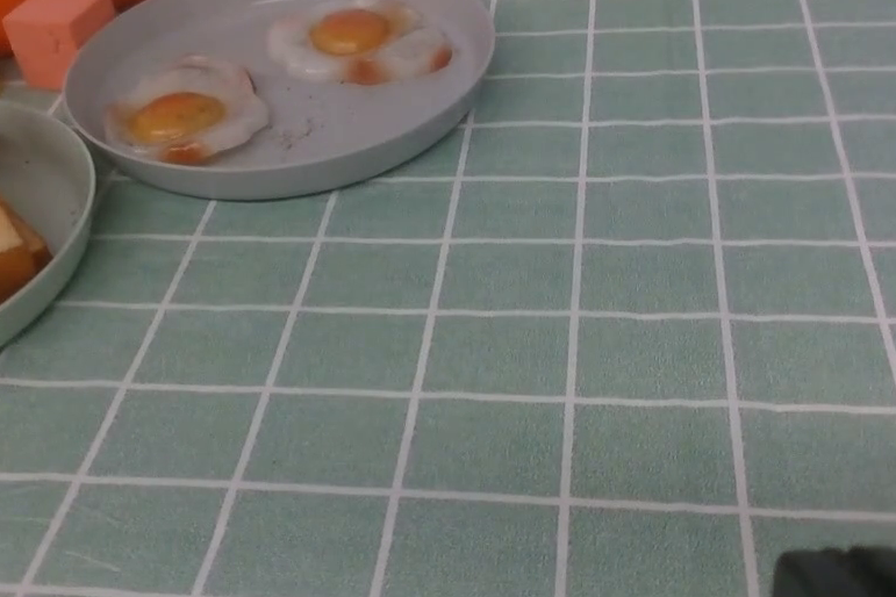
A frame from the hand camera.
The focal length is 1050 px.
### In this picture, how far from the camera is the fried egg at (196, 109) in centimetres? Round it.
45 cm

